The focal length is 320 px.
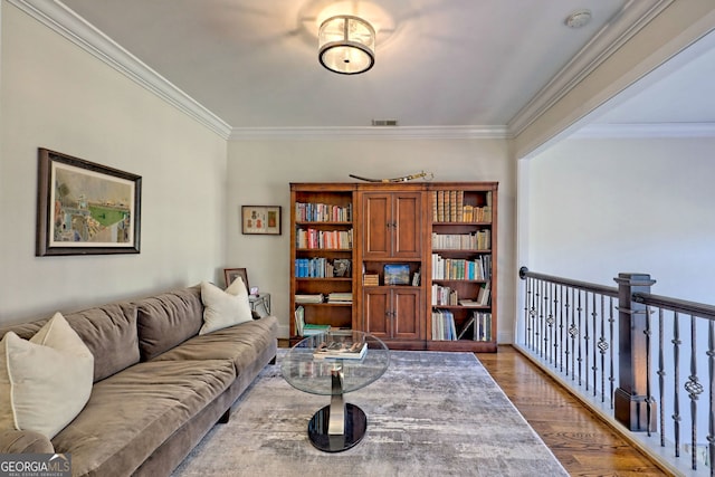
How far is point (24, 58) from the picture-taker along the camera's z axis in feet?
6.03

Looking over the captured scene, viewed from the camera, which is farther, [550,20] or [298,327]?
[298,327]

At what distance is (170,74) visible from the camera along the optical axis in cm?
274

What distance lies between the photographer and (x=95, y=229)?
7.54 ft

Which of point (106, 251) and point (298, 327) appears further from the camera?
point (298, 327)

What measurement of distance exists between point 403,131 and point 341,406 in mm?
3130

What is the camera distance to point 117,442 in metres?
1.28

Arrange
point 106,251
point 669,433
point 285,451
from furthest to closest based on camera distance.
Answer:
point 669,433 > point 106,251 > point 285,451

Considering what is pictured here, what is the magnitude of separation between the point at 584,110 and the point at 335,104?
217cm

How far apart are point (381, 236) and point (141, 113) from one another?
2.52 metres

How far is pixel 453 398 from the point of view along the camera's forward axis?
8.17 ft

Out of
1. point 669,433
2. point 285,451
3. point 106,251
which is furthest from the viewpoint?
point 669,433

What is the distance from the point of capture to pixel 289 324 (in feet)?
12.8

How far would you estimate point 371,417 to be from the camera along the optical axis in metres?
2.20

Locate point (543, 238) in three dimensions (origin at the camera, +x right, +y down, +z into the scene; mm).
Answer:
(2207, 0, 3828)

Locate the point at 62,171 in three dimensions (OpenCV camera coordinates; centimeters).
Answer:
(-187, -42, 204)

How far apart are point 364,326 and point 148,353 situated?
2122mm

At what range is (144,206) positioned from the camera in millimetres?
2777

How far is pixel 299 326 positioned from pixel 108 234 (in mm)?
2135

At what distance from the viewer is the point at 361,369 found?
2045mm

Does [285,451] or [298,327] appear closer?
[285,451]

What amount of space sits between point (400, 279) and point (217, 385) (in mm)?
2295

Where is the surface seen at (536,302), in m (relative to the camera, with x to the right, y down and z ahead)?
(2.03, 0.72, 3.65)
